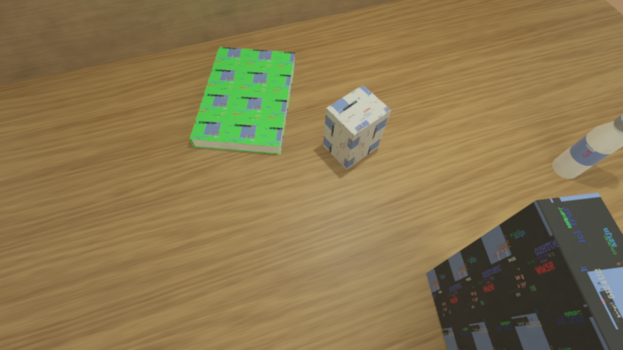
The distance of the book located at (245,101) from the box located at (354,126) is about twenty-five centimetres.
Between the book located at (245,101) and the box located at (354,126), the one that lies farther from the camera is the book.
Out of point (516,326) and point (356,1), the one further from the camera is point (356,1).
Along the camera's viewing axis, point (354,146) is fifty-six centimetres out.
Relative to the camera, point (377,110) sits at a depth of fifty-four centimetres.
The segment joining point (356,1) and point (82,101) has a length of sixty-five centimetres.
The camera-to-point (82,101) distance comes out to sixty-eight centimetres.
